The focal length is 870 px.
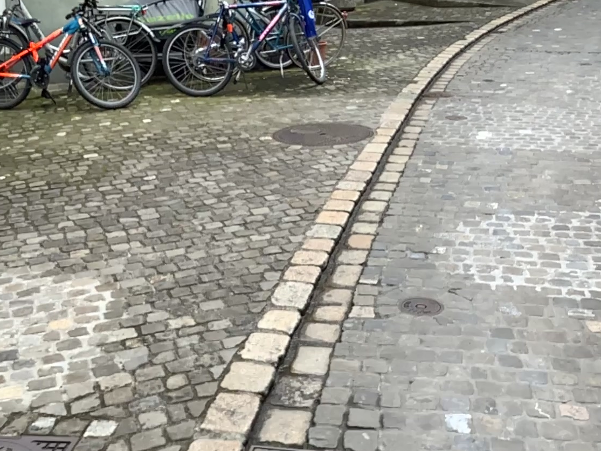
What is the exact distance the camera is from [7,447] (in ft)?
8.40

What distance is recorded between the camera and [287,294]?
347 cm

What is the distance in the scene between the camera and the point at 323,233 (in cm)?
413

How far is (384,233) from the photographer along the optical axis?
4175mm

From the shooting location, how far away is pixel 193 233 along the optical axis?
419 cm

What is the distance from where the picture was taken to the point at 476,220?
14.1ft

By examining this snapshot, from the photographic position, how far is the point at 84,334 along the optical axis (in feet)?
10.5

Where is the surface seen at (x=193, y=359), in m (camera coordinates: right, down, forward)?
(-0.36, 0.46, 2.98)

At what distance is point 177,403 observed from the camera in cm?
271

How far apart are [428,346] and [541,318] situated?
512 millimetres

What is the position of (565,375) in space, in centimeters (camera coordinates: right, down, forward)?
(90, 51, 291)

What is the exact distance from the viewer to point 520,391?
2.82 meters

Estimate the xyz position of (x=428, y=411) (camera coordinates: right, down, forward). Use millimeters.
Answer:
(402, 585, 2719)
